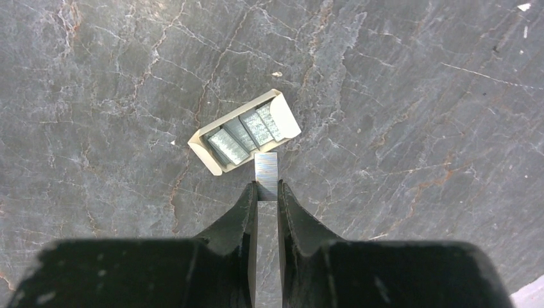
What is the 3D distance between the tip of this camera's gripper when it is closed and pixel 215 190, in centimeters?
7.0

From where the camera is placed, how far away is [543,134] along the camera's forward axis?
23.2 centimetres

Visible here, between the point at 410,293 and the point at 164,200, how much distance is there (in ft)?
0.654

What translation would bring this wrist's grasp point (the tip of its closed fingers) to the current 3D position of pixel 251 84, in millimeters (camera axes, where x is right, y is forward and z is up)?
(-10, 19, 60)

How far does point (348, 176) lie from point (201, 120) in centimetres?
12.2

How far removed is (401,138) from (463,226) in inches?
6.06

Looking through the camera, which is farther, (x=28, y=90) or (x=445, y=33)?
(x=445, y=33)

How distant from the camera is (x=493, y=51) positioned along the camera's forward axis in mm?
183

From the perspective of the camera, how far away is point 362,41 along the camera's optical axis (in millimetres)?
165

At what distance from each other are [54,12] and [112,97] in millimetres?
46

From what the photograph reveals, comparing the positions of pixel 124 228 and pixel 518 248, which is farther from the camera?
pixel 518 248

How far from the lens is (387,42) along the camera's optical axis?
0.550 ft

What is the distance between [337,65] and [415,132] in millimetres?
87

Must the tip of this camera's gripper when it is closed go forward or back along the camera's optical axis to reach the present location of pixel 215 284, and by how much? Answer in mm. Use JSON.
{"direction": "back", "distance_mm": 114}

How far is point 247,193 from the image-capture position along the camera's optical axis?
0.120m

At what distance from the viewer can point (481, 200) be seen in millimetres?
266

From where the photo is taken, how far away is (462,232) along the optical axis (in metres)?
0.291

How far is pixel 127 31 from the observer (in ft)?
0.466

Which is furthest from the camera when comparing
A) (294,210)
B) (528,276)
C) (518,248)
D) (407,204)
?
(528,276)

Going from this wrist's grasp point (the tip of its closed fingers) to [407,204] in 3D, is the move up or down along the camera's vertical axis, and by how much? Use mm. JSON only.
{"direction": "down", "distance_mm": 28}

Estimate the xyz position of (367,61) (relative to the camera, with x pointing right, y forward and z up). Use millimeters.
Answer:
(60, 172, 58)

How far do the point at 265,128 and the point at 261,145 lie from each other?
13mm

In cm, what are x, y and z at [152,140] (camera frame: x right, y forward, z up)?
(-7.6, 17.7, 0.9)

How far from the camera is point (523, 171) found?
9.98 inches

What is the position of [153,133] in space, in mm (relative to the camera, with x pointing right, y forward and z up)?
(-74, 175, 14)

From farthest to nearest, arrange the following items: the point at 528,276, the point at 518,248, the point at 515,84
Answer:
the point at 528,276
the point at 518,248
the point at 515,84

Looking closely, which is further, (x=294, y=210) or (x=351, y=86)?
(x=351, y=86)
